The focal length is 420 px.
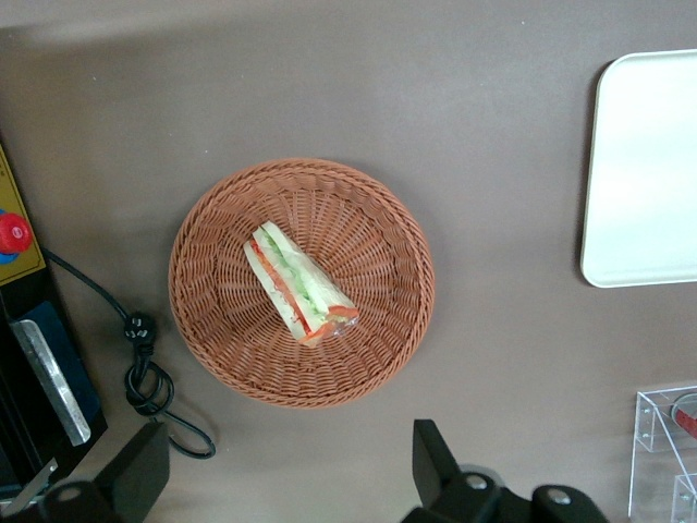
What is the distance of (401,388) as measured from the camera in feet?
1.881

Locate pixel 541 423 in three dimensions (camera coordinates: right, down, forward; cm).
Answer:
(26.9, 22.1, 59.4)

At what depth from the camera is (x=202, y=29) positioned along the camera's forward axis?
454mm

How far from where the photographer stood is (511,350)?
0.563 m

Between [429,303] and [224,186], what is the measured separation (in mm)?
264

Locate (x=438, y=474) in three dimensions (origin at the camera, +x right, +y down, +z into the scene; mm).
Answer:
(23, 55, 112)

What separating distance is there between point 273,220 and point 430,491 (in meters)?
0.403

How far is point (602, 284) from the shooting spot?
21.12 inches

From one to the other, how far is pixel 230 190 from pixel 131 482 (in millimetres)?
378

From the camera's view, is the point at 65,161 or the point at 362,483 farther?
the point at 362,483

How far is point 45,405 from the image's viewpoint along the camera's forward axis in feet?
1.484

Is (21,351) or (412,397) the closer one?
(21,351)

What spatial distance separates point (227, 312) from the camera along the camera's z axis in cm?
51.8

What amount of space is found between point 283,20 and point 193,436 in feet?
1.756

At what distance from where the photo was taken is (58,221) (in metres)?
0.502

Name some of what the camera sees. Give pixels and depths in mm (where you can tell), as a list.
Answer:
- round reddish-brown wicker basket (218,339): 511 mm
- small triangular clear-wrapped sandwich (296,283)

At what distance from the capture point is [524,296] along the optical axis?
1.778ft
